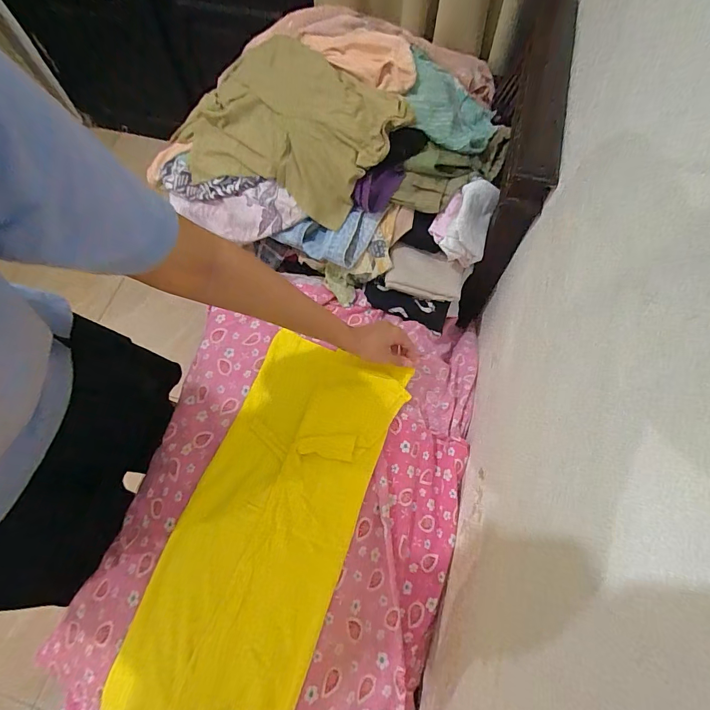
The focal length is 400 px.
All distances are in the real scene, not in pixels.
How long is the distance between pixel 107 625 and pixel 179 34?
5.932ft

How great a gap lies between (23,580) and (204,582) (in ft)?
1.20

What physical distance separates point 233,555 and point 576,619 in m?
0.41

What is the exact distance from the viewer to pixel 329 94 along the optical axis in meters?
0.70

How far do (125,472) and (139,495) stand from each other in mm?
165

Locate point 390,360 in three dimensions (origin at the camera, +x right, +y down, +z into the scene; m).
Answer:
(0.052, 0.007, 0.591)

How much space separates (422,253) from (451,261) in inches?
2.05

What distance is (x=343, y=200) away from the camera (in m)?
0.70

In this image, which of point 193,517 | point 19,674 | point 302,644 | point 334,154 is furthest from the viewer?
point 19,674

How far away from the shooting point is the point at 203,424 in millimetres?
622

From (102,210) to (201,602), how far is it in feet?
1.55

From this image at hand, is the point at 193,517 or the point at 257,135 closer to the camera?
the point at 193,517

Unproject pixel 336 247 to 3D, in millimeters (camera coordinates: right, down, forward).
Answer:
(-31, -187, 699)

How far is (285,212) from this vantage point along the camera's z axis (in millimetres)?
731

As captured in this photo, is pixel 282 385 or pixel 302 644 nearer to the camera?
pixel 302 644

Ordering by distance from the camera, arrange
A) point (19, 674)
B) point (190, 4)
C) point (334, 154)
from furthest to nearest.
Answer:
point (190, 4) > point (19, 674) > point (334, 154)

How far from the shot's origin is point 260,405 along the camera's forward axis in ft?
1.99

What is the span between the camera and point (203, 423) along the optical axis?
0.62 meters

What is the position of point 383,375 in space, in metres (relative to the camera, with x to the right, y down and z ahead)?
(0.043, 0.031, 0.618)

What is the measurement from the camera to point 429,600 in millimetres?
575

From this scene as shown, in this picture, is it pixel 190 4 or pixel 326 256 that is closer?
pixel 326 256

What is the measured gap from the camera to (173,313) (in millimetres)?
1284

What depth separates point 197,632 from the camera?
0.49 meters
